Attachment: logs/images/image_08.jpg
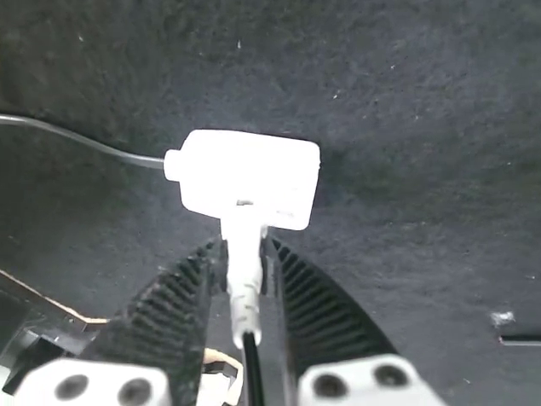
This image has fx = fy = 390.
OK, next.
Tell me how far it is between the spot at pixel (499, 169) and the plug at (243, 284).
Around 9.8cm.
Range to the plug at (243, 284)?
Around 12.2cm.
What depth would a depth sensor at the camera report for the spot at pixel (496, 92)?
Around 12.0cm.
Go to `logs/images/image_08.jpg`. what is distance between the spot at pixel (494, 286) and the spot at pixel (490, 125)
Around 8.6cm.
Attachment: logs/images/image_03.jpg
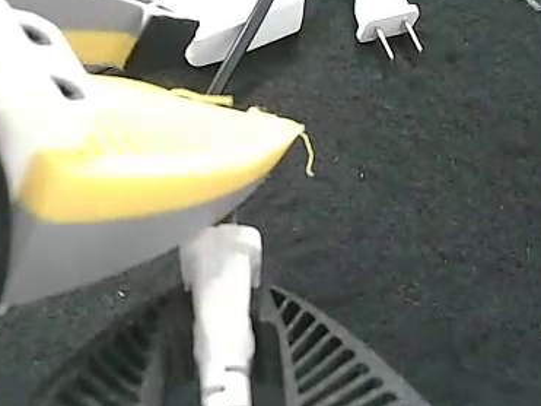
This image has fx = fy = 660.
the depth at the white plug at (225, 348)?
Around 11.5cm.
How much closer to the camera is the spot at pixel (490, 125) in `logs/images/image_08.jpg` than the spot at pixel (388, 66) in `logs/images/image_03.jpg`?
13.3cm.
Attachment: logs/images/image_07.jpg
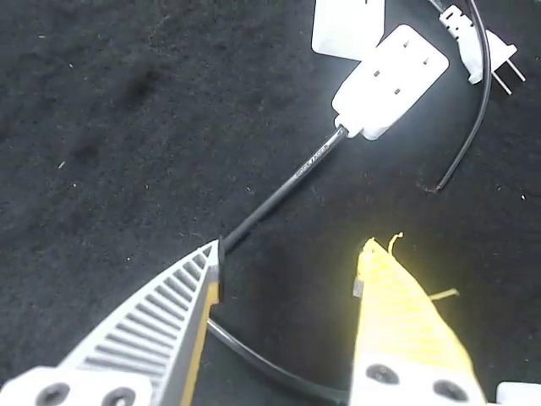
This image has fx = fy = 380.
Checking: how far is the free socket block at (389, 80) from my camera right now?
Around 16.6cm.
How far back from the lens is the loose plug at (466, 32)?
Around 18.6cm.
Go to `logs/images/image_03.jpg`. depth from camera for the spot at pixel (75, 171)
Around 7.5cm.
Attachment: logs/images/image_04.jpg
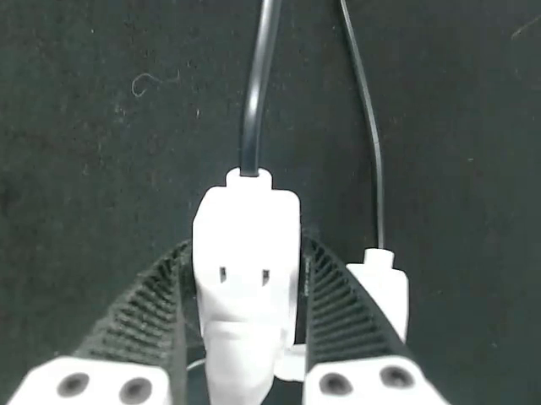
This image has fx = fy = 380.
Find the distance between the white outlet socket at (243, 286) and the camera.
Around 11.2cm.
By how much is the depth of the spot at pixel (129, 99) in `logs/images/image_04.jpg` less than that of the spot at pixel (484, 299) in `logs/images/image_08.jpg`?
3.3cm.
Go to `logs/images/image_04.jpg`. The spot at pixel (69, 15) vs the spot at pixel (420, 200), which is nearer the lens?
The spot at pixel (69, 15).
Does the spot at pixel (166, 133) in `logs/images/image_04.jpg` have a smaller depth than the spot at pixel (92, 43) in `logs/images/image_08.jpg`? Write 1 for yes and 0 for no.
0
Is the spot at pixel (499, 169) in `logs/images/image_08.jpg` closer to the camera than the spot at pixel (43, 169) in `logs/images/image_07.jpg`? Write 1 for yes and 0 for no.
1
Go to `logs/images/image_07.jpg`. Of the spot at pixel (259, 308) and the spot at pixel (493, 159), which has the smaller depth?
The spot at pixel (259, 308).
